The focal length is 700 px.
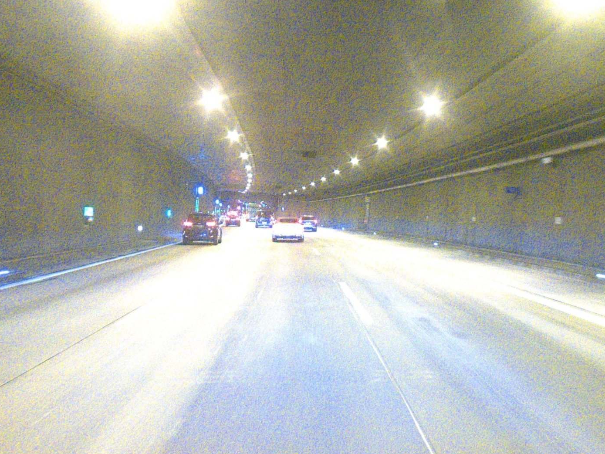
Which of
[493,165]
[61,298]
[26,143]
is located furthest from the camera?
[493,165]

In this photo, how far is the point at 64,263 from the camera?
2064 cm

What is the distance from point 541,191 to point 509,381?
19030 mm

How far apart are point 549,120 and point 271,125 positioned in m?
11.6

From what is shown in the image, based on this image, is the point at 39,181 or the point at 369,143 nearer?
the point at 39,181

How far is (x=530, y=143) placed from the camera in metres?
23.8

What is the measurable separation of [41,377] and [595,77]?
14.7 meters

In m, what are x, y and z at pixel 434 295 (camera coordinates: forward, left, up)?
(13.49, -2.55, -1.26)

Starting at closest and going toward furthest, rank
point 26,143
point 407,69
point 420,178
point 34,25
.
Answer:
point 34,25
point 407,69
point 26,143
point 420,178

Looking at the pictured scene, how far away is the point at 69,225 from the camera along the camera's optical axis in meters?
24.4

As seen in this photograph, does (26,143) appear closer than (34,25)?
No

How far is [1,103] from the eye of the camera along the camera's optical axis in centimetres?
1821

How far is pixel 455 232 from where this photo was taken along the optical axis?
35.8 meters

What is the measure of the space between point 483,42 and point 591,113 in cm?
604

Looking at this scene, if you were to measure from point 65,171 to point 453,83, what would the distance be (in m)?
13.0

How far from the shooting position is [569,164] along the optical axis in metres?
21.7

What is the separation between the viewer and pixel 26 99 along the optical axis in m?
19.9

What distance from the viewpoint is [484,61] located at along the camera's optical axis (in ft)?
51.9

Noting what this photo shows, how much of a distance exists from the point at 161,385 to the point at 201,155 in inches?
1712

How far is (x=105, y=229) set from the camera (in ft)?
95.9

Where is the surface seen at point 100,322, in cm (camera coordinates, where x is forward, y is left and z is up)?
(1000, 280, -127)

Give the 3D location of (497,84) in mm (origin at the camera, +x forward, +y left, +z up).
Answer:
(18417, -5198, 3607)
